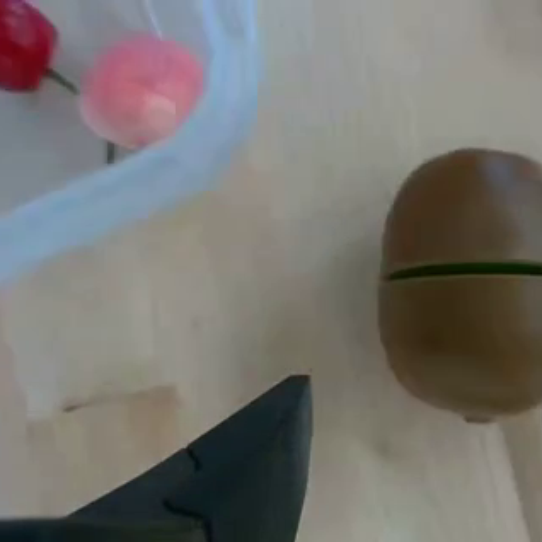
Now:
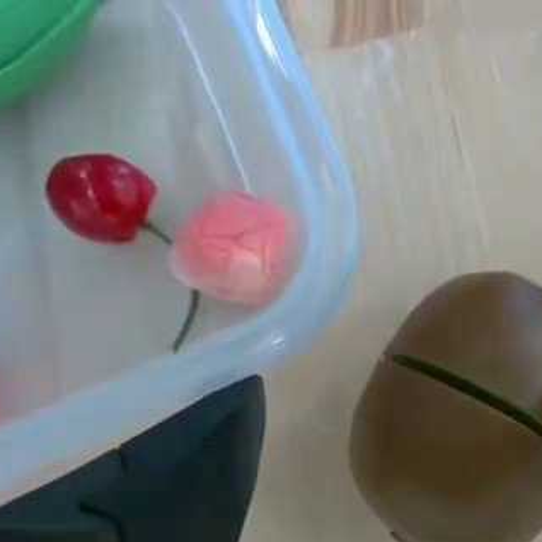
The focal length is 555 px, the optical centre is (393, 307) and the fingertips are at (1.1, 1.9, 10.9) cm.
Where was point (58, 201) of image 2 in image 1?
out of view
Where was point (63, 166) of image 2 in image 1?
out of view
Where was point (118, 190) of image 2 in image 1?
[13, 29]
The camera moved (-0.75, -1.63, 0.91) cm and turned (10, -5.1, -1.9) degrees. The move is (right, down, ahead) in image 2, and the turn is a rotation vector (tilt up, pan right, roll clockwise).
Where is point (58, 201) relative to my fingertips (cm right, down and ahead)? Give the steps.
In image 1: out of view, so can't triangulate
Depth by eye ≈ 15.1 cm
Right of the camera = (x − centre x) × depth / focal length = (58 − 393) × 15.1 / 555 = -9.1 cm
Down from the camera = (y − centre y) × depth / focal length = (201 − 307) × 15.1 / 555 = -2.9 cm
Offset = (right, down, depth) − fingertips = (-9.1, -2.9, 15.1) − (1.1, 1.9, 10.9) = (-10.2, -4.8, 4.2) cm
Would closing now pinch that exact spot? no
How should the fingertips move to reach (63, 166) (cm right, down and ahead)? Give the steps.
In image 1: out of view, so can't triangulate
Depth by eye ≈ 15.1 cm
Right of the camera = (x − centre x) × depth / focal length = (63 − 393) × 15.1 / 555 = -9.0 cm
Down from the camera = (y − centre y) × depth / focal length = (166 − 307) × 15.1 / 555 = -3.8 cm
Offset = (right, down, depth) − fingertips = (-9.0, -3.8, 15.1) − (1.1, 1.9, 10.9) = (-10.1, -5.7, 4.2) cm
Would closing now pinch that exact spot? no
